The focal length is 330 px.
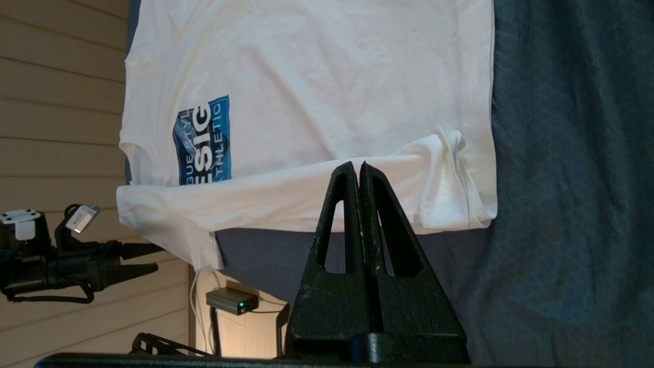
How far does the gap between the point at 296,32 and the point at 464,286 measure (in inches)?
13.04

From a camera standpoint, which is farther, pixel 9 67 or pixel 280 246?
pixel 9 67

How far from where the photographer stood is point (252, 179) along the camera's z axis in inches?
16.02

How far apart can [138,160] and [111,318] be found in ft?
3.743

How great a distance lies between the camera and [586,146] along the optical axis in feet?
0.720

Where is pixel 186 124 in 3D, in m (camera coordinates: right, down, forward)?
(-0.232, -0.098, 0.523)

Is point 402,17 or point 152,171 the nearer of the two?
point 402,17

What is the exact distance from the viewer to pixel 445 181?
0.237 metres

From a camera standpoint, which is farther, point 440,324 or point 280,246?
point 280,246

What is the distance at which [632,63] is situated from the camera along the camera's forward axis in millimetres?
206

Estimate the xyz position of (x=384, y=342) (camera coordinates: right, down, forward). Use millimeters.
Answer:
(11, 32, 66)

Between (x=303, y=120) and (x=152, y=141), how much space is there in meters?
0.354

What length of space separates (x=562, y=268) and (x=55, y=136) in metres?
1.572

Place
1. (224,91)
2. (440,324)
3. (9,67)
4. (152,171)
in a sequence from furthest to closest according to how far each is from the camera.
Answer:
(9,67) → (152,171) → (224,91) → (440,324)

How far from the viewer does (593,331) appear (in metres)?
0.227

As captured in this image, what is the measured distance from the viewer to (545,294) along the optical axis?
0.238 meters

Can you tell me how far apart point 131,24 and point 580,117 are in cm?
76.6

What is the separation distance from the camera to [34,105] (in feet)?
3.805

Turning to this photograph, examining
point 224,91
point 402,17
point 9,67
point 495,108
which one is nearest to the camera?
point 495,108

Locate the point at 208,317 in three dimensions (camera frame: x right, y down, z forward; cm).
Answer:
(-60.5, 66.1, 161.1)

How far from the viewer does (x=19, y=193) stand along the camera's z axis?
3.711 ft

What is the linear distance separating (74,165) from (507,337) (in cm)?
153.4

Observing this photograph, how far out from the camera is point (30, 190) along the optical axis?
1.155m
